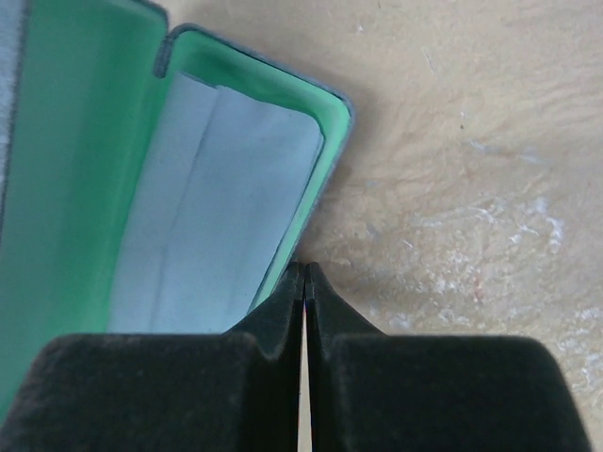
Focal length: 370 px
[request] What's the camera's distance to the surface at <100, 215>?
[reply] Approximately 5.3 inches.
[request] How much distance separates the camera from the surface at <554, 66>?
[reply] Depth: 4.5 inches.
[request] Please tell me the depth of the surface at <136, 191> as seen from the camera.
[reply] It's roughly 5.6 inches from the lens.
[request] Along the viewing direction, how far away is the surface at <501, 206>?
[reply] Its depth is about 5.2 inches.
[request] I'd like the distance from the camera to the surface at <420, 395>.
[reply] Somewhere near 1.2 inches.
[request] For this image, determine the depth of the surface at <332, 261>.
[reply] 5.9 inches or so.
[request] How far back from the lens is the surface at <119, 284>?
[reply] Depth: 6.0 inches.
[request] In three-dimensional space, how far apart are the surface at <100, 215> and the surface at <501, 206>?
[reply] roughly 5.7 inches
